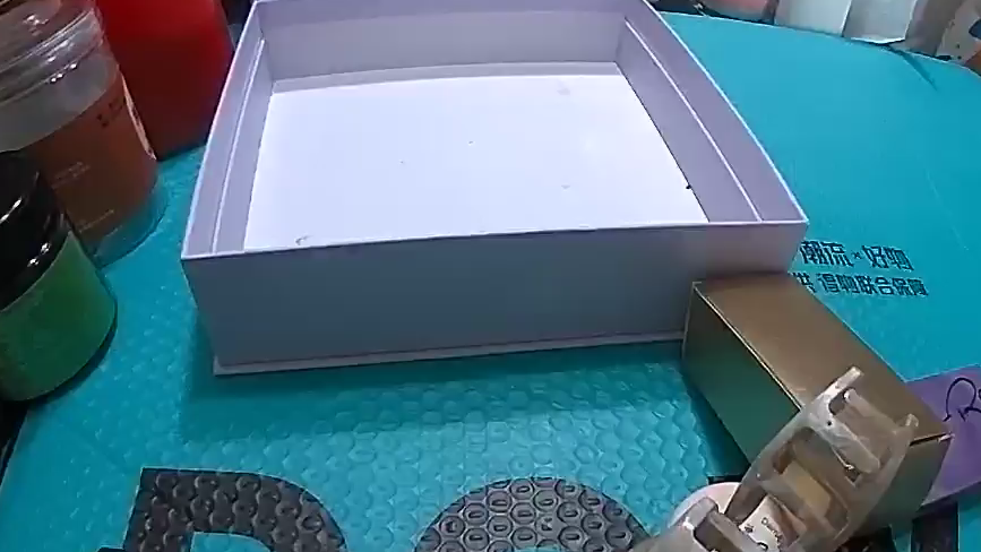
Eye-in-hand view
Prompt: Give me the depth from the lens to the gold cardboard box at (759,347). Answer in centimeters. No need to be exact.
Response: The gold cardboard box at (759,347) has a depth from the camera of 20 cm.

